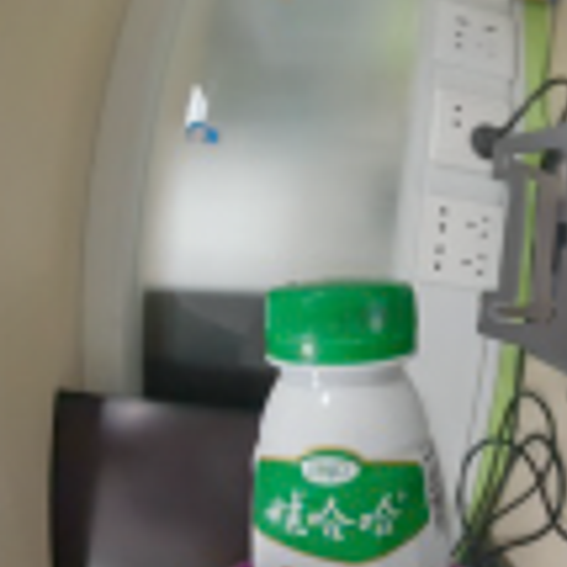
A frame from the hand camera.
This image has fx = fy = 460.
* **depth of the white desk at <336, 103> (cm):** 46.2
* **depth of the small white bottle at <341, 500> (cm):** 8.6
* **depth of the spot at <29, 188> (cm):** 35.2
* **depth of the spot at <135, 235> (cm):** 47.2
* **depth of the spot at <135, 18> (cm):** 45.0
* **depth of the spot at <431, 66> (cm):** 42.0
